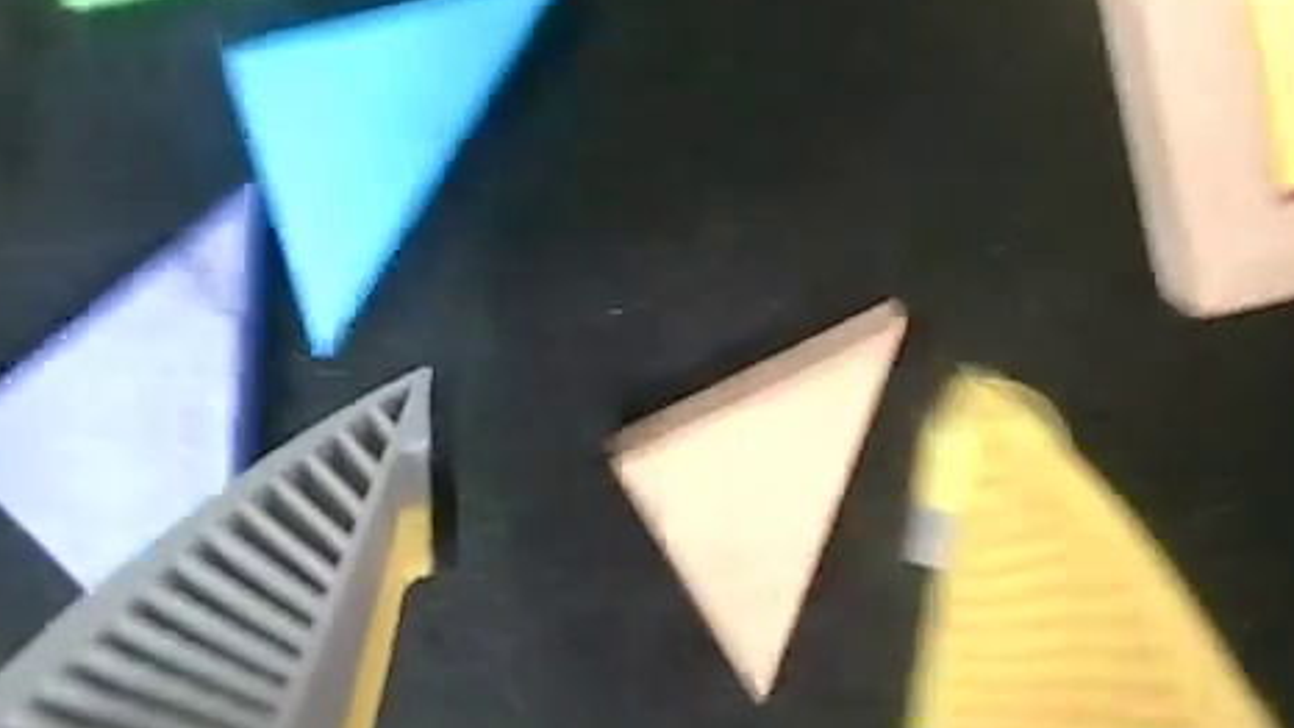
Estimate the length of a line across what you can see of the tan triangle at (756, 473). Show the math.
Actual span ≈ 2.4 cm
Endpoints: (629, 426), (837, 504)
Span in the image = √((837 − 629)² + (504 − 426)²) = 222 px
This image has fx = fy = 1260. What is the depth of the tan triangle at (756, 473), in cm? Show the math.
Distance from the camera = focal length × actual span / span in the image = 1260 × 2.4 / 222 = 13.6 cm
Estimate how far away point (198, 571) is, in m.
0.096
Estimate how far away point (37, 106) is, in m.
0.135
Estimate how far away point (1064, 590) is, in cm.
9.4
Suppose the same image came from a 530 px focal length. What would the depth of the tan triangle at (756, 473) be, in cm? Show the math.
Distance from the camera = focal length × actual span / span in the image = 530 × 2.4 / 222 = 5.7 cm
